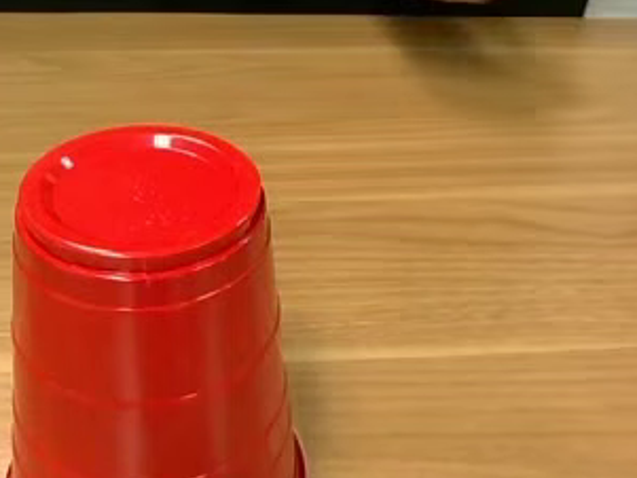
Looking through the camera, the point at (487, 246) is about 15 in away.
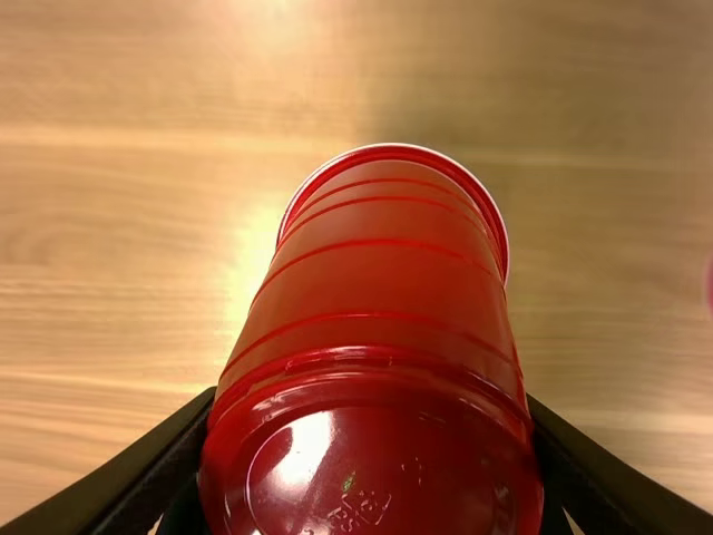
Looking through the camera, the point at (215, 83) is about 10 in away.
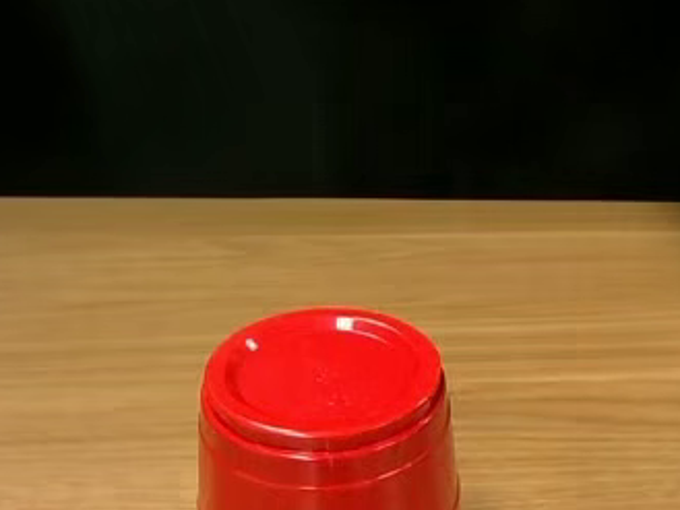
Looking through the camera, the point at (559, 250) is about 21 in away.
